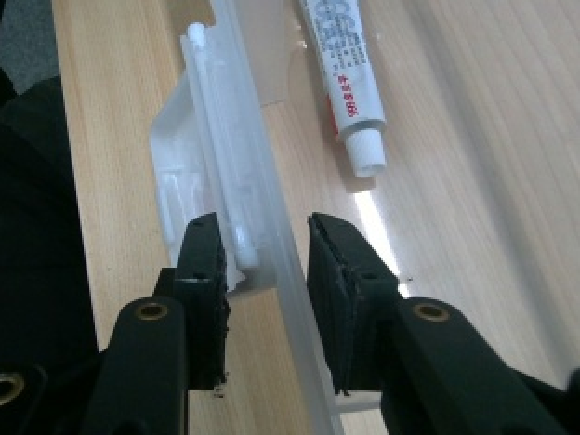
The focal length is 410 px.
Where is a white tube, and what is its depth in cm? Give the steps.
Position in the image: (333, 21)
Edges: (326, 90), (373, 77)
Span in pixels = sqrt((373 - 326)**2 + (90 - 77)**2) = 49 px
Actual span ~ 2.0 cm
Distance from the camera = focal length * actual span / span in pixels = 410 * 2.0 / 49 = 16.7 cm
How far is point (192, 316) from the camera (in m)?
0.074
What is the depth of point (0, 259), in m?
0.208
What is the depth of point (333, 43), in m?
0.178
